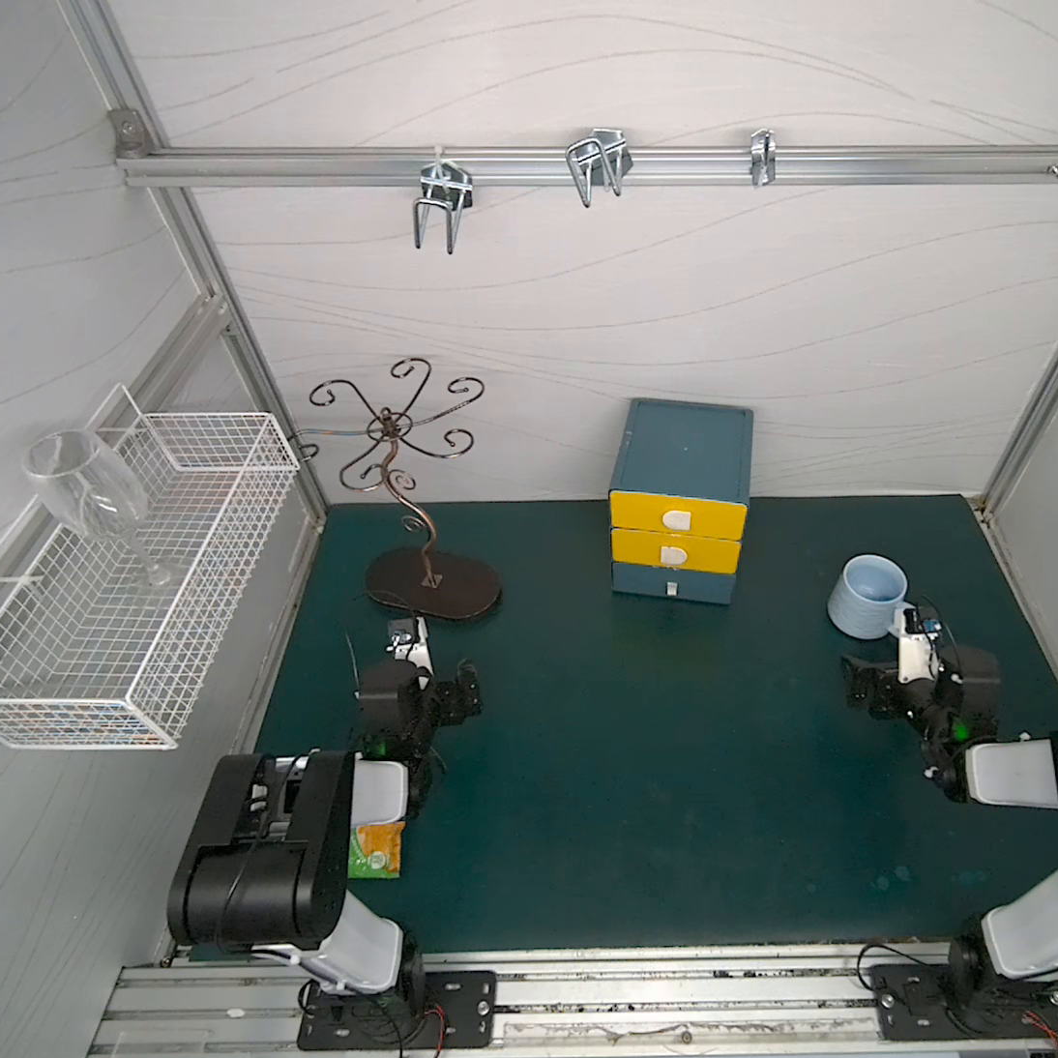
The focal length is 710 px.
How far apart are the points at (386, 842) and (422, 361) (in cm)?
61.6
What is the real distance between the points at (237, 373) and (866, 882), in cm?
108.3
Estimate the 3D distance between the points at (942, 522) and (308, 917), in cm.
113.4
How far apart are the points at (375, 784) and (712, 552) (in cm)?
55.5
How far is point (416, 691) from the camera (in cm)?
75.8
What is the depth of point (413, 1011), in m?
0.677
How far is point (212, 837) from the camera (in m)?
0.472
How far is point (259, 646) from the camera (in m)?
1.100
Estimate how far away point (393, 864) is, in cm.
83.3
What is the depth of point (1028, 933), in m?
0.606
